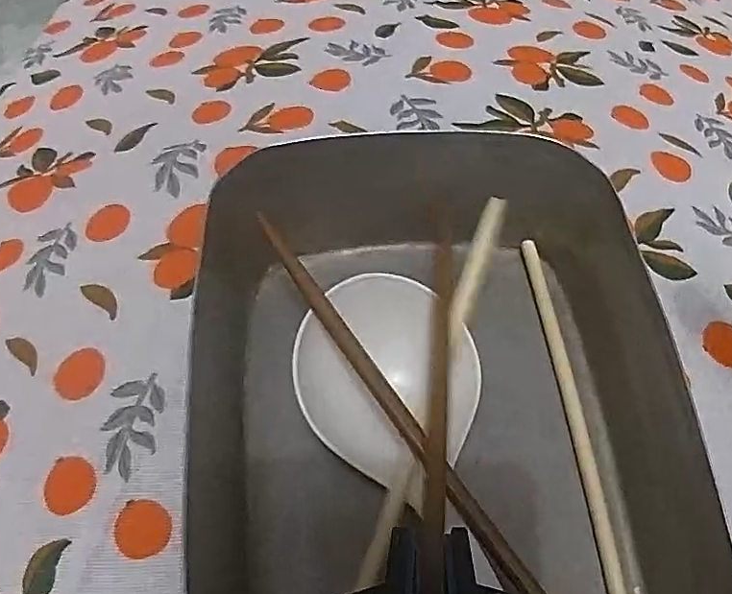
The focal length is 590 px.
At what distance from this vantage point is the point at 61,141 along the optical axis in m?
0.283

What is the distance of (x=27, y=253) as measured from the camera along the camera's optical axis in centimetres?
23.6

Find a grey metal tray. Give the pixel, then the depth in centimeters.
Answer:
[662, 361], 14.4 centimeters

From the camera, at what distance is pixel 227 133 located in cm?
27.3

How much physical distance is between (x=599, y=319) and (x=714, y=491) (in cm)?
7.6

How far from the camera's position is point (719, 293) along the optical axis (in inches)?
8.44

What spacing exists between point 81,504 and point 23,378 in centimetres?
6.0

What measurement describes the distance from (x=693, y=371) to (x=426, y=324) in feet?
0.345

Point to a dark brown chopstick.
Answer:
(436, 343)

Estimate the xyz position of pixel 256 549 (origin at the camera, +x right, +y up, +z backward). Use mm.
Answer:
(-33, -72, -159)

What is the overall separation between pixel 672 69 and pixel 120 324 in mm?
339

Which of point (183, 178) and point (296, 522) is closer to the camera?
point (296, 522)

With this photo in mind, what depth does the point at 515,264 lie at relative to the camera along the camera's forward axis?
8.56 inches

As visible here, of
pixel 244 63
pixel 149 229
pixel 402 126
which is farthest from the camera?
pixel 244 63

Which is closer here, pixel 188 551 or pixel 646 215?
pixel 188 551

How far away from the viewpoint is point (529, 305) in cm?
20.7

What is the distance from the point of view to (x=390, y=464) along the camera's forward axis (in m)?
0.161

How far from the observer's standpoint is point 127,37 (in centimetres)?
34.8

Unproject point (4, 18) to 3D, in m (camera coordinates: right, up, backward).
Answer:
(-0.322, 0.260, -0.411)
